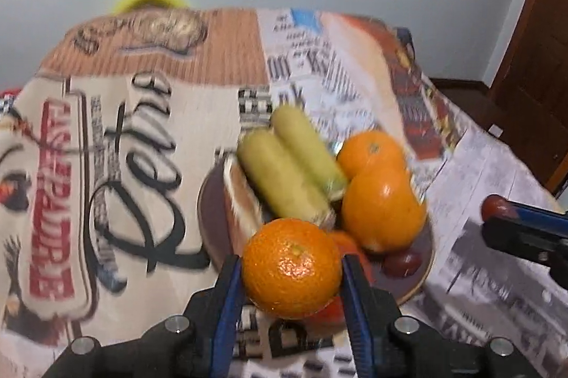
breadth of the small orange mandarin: 35 millimetres.
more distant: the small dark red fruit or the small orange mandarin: The small dark red fruit.
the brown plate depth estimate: 241 millimetres.
